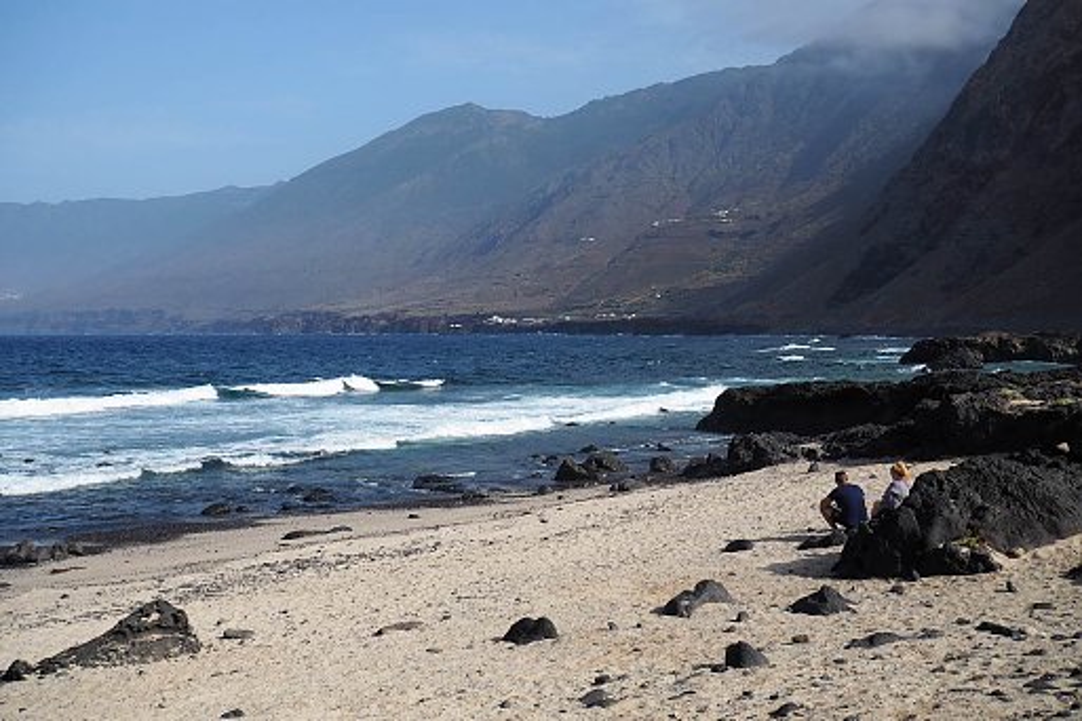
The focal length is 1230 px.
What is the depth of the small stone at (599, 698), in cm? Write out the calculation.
Edge pixels: (579, 699), (615, 699)
Real size ≈ 26.8 cm
Size in the image = 615 − 579 = 36 px
Distance from the camera = focal length × real size / size in the image = 1230 × 26.8 / 36 = 915.7 cm
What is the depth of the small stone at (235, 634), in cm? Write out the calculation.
Edge pixels: (222, 633), (254, 635)
Real size ≈ 33.0 cm
Size in the image = √((254 − 222)² + (635 − 633)²) = 32 px
Distance from the camera = focal length × real size / size in the image = 1230 × 33.0 / 32 = 1268.4 cm
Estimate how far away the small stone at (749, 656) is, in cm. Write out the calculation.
Edge pixels: (724, 660), (768, 660)
Real size ≈ 34.7 cm
Size in the image = 768 − 724 = 44 px
Distance from the camera = focal length × real size / size in the image = 1230 × 34.7 / 44 = 970.0 cm
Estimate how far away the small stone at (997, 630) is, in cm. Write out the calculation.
Edge pixels: (976, 625), (1025, 636)
Real size ≈ 40.2 cm
Size in the image = √((1025 − 976)² + (636 − 625)²) = 50 px
Distance from the camera = focal length × real size / size in the image = 1230 × 40.2 / 50 = 988.9 cm
